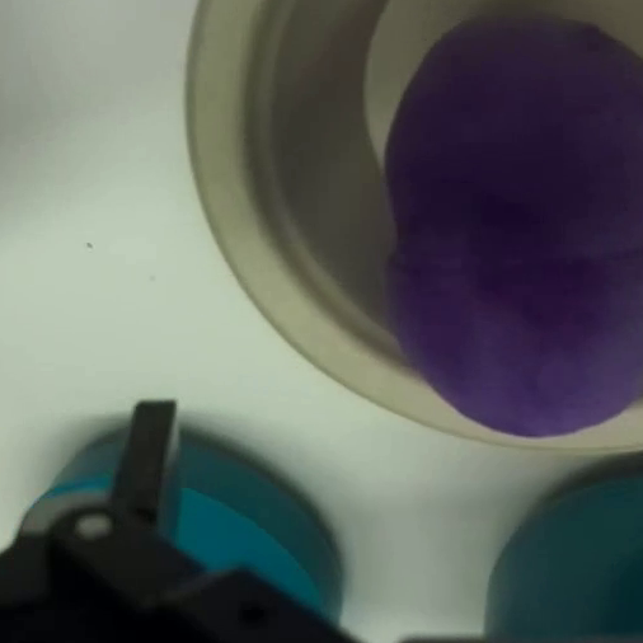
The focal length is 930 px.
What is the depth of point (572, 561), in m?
0.250
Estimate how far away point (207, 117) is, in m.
0.202
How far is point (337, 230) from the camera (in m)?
0.225
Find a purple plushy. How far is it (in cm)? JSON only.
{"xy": [539, 158], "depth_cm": 16.4}
